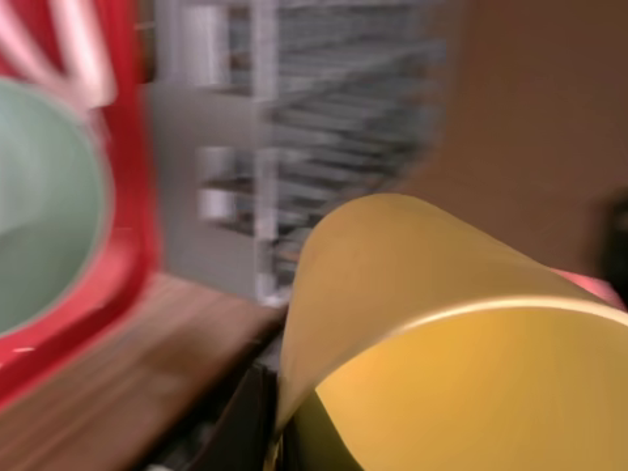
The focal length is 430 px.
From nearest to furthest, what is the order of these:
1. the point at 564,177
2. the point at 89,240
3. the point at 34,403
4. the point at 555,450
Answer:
the point at 555,450
the point at 89,240
the point at 34,403
the point at 564,177

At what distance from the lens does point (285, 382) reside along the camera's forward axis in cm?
8.1

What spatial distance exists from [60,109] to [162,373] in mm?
271

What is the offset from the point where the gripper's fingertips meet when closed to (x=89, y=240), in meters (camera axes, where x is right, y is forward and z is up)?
(-0.113, 0.127, 0.032)

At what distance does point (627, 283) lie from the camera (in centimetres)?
23.7

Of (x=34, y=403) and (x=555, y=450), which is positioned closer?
(x=555, y=450)

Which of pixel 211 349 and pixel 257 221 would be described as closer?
pixel 257 221

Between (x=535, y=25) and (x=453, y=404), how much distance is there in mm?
688

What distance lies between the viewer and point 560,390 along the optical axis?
0.11 m

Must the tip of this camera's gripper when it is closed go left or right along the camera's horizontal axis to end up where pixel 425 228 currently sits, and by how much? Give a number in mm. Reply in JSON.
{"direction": "right", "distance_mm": 36}

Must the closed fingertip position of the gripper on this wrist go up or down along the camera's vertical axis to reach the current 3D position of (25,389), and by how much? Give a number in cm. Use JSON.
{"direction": "down", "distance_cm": 6.2}

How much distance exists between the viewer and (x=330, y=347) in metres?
0.08

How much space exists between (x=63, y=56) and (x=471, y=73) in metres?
0.63

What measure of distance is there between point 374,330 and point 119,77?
24.9 centimetres

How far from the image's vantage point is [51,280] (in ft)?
0.70

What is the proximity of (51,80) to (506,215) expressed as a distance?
70.5cm

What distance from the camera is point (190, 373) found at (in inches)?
16.73

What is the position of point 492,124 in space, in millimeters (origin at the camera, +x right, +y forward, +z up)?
(286, 708, 179)

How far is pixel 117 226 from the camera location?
0.959 feet

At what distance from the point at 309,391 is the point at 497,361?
74mm

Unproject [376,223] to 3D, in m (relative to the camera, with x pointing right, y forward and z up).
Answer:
(0.016, 0.116, 0.003)

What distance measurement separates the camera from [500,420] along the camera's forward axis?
0.388ft

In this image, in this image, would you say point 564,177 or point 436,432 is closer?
point 436,432

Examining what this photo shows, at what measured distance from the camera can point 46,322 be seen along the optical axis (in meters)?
0.26

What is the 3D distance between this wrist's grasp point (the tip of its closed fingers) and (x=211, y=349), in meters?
0.38

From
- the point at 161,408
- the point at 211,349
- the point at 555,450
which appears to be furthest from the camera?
the point at 211,349

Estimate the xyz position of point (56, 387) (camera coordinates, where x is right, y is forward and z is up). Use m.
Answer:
(-0.180, 0.282, -0.107)
